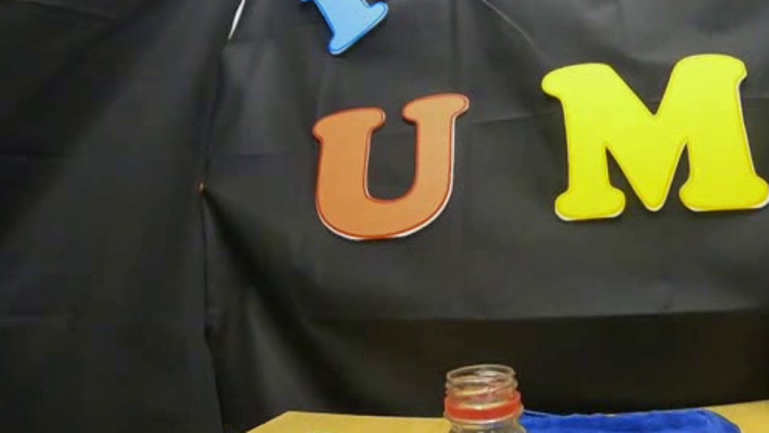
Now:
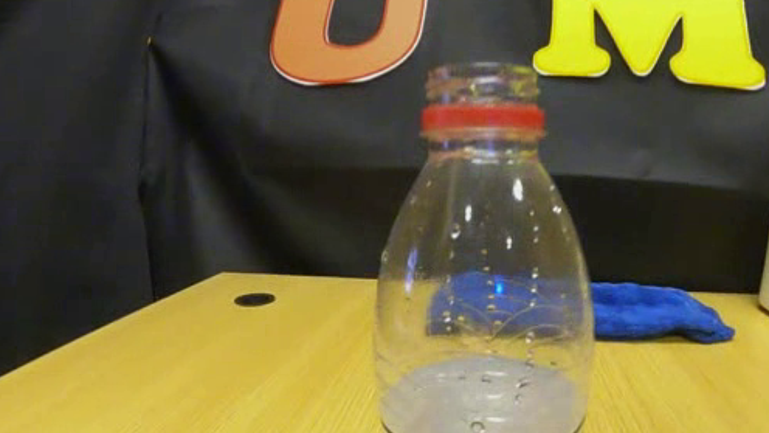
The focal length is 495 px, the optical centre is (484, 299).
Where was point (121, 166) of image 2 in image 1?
[186, 307]
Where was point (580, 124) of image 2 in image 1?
[602, 266]
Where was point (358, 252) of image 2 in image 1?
[414, 395]
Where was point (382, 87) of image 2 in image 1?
[421, 241]
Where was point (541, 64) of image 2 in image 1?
[563, 210]
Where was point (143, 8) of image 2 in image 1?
[191, 155]
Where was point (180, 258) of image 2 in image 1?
[247, 397]
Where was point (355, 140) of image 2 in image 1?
[402, 289]
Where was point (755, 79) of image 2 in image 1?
[760, 197]
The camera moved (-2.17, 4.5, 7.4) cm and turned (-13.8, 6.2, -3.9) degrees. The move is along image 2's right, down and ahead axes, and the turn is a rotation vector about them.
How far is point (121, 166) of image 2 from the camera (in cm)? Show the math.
In image 1: (186, 307)
Lens distortion: too large to triangulate
Depth by eye ≈ 63.3 cm
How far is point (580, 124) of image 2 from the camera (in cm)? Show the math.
In image 1: (602, 266)
Lens distortion: too large to triangulate
Depth by eye ≈ 61.5 cm
